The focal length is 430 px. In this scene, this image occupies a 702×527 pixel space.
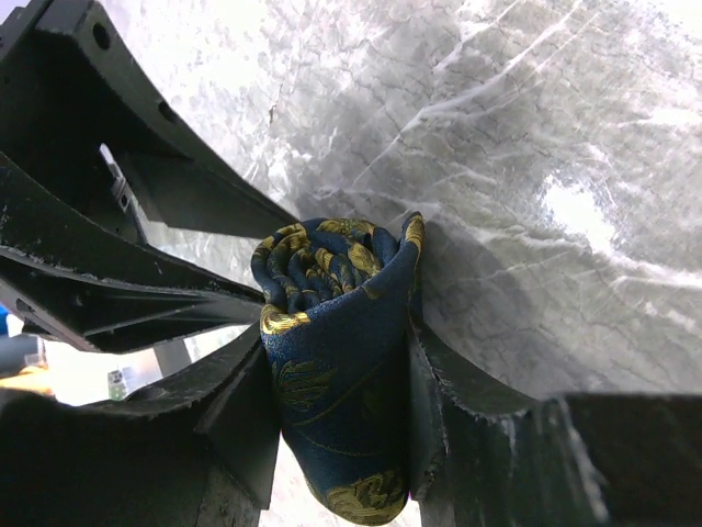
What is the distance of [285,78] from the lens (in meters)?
0.22

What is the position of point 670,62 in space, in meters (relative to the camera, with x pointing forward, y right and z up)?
(0.093, 0.068, 0.043)

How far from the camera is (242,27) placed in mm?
244

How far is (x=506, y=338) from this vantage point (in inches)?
5.39

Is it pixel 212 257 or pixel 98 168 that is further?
pixel 212 257

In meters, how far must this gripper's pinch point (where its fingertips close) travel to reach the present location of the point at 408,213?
0.05

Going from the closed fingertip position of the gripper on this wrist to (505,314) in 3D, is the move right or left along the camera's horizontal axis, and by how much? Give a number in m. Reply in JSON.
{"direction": "right", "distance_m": 0.051}

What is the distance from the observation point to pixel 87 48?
0.13 m

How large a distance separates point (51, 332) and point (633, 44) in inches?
8.04

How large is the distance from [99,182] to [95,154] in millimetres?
11

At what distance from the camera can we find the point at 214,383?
8.1cm

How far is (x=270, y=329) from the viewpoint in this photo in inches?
4.32

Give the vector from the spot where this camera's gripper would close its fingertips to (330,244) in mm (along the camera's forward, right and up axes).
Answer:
(23, -6, 25)

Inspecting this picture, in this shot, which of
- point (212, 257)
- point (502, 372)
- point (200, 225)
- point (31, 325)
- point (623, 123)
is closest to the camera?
point (623, 123)

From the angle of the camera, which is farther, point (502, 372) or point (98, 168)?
point (98, 168)

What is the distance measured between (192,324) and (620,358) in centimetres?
15.7

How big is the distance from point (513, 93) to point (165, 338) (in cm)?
16.1

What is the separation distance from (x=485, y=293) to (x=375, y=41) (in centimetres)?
10.2

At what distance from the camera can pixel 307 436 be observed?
11.4 cm

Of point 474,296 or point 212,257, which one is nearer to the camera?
point 474,296

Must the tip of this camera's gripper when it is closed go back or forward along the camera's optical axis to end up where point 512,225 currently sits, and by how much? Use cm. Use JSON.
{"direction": "back", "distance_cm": 2.0}

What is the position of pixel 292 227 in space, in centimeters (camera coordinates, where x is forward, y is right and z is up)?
(18.4, -2.8, 1.4)

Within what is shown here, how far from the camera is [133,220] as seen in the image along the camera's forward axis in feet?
0.65

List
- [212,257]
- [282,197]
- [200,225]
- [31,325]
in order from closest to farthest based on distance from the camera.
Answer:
[31,325], [200,225], [282,197], [212,257]

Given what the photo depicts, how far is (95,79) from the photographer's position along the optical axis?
0.455 feet

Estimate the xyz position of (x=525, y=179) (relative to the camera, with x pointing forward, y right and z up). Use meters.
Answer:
(0.124, 0.048, 0.023)
